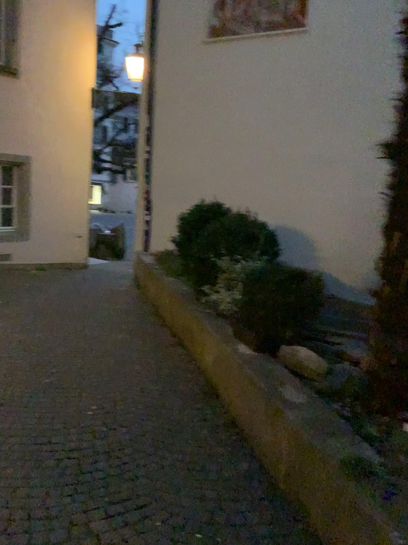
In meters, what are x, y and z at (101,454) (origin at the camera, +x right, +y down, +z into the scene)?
(-0.58, 1.02, 2.74)

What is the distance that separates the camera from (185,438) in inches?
117

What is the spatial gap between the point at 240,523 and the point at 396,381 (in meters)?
1.07

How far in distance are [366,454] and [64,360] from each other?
3.02 m

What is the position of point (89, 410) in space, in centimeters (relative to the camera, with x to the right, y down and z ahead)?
(-77, 93, 330)

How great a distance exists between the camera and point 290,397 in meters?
2.62

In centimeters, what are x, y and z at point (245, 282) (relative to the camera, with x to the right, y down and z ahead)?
(34, 8, 397)

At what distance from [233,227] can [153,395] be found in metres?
2.03

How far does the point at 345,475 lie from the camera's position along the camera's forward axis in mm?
1930

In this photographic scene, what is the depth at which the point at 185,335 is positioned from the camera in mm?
4405

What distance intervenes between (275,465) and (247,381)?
65 centimetres

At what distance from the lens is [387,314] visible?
257 centimetres

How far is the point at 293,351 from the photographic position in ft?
10.6

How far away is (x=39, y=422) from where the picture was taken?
3.11m

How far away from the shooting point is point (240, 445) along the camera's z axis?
288 cm

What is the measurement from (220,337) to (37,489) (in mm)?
1766

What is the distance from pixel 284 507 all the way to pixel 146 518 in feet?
2.08

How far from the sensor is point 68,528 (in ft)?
6.96
